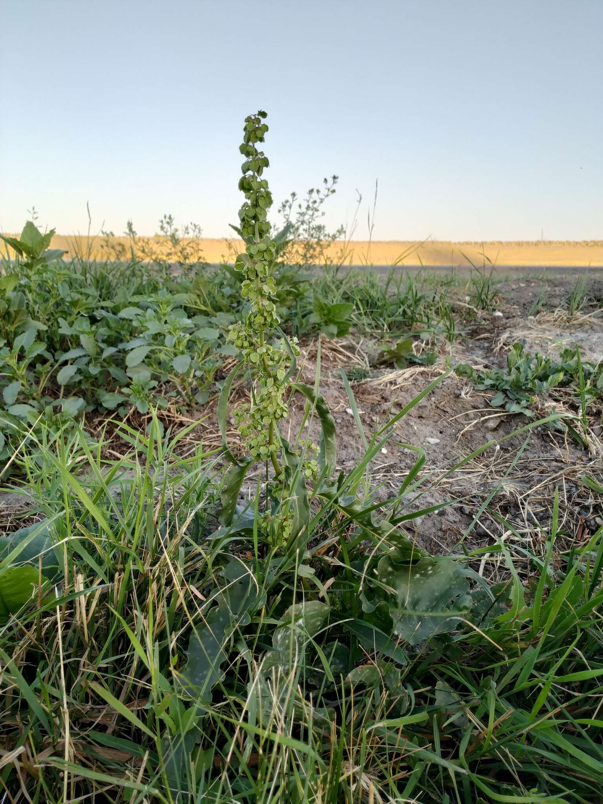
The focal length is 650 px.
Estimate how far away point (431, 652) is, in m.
0.668
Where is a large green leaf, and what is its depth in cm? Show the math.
Location: (220, 629)
Edge pixels: (190, 695), (247, 567)
Size in pixels = √((247 - 190)² + (695 - 567)²) = 140 px
Physical size ≈ 13.5 cm
Distance = focal length · physical size / size in pixels = 650 · 13.5 / 140 = 62.7 cm
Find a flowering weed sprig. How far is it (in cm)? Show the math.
Location: (261, 304)
Edge pixels: (255, 114), (277, 474)
Size in pixels = √((277 - 255)² + (474 - 114)²) = 361 px
Physical size ≈ 34.3 cm
Distance = focal length · physical size / size in pixels = 650 · 34.3 / 361 = 61.8 cm
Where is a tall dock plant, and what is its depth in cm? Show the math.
Location: (279, 388)
Edge pixels: (247, 117), (308, 535)
Size in pixels = √((308 - 247)² + (535 - 117)²) = 422 px
Physical size ≈ 42.3 cm
Distance = focal length · physical size / size in pixels = 650 · 42.3 / 422 = 65.2 cm
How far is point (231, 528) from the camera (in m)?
0.684
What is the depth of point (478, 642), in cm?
66.1
